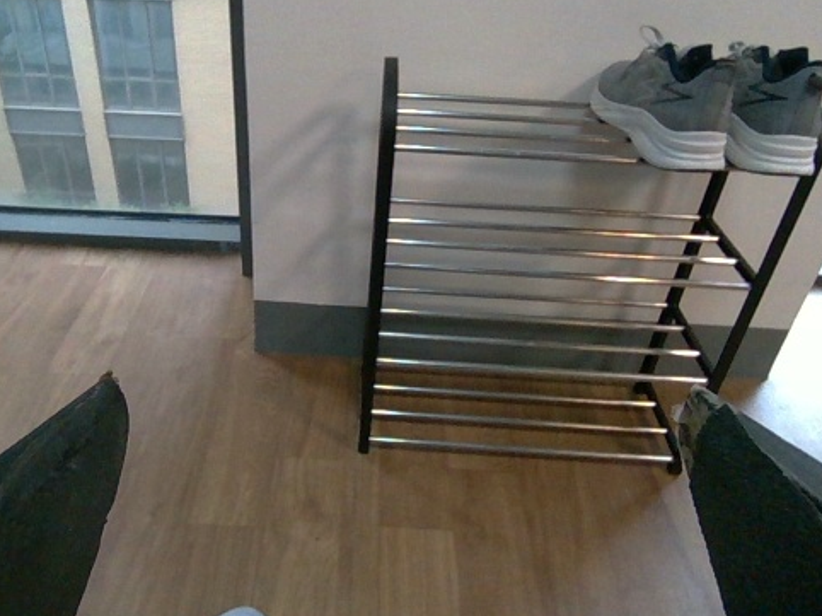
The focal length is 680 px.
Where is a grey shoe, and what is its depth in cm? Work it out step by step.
Position in the image: (669, 98)
Edge pixels: (648, 161), (682, 53)
Size in the image = √((682 − 648)² + (161 − 53)²) = 113 px
Physical size ≈ 11.8 cm
Distance = focal length × physical size / size in the image = 680 × 11.8 / 113 = 71.0 cm
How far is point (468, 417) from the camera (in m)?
0.989
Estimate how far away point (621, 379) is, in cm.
103.1
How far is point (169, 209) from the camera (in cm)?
162.1
